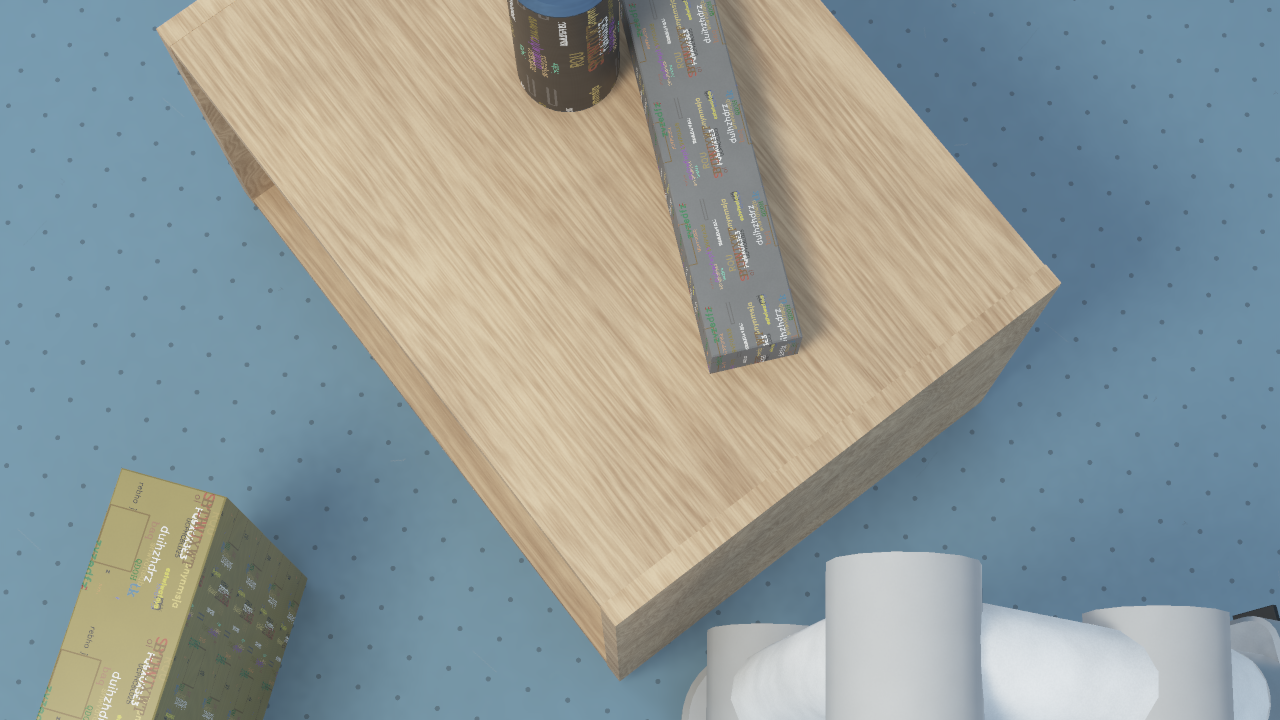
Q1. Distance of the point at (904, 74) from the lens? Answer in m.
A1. I'd estimate 1.45 metres.

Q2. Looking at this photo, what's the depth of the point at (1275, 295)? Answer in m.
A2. 1.41 metres, roughly.

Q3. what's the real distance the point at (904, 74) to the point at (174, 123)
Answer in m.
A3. They're about 0.47 metres apart.

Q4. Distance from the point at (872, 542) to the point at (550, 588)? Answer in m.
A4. Around 0.20 metres, point to point.

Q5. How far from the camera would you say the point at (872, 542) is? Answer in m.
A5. That's 1.37 metres.

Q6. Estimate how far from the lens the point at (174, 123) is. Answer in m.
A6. It's roughly 1.44 metres from the lens.

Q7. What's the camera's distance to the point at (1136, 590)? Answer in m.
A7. 1.37 metres or so.

